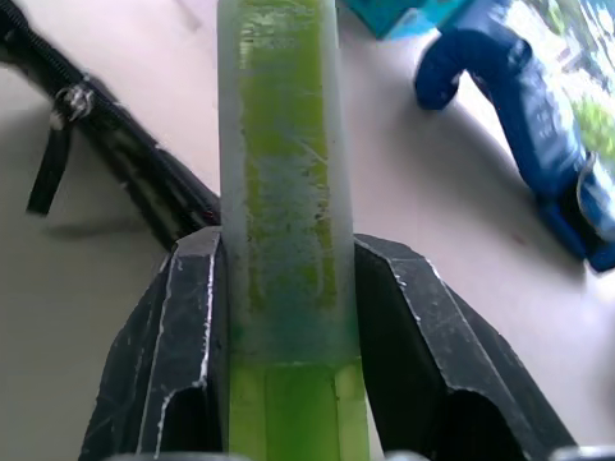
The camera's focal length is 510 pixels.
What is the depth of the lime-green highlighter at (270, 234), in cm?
9.1
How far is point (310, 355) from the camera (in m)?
0.09
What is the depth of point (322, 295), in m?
0.09
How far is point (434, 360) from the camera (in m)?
0.06
